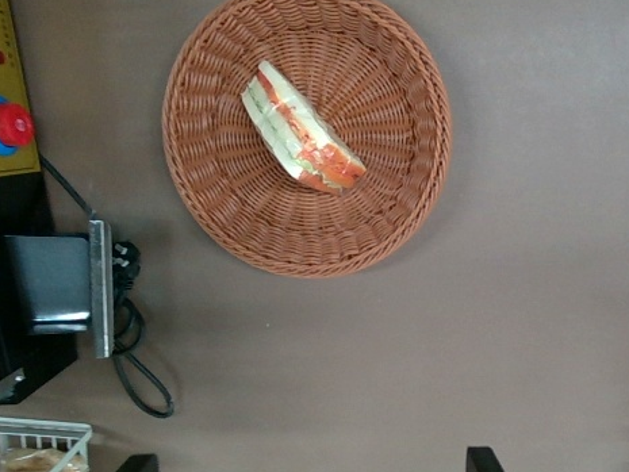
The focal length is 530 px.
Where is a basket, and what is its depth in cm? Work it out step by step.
Location: (388, 210)
Endpoints: (162, 129), (449, 129)
Span in pixels = 449 − 162 = 287 px
True span ≈ 29.0 cm
Distance = focal length × true span / span in pixels = 530 × 29.0 / 287 = 53.6 cm
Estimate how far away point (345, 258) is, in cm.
57.4
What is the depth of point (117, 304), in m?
0.607
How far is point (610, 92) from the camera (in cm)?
56.9
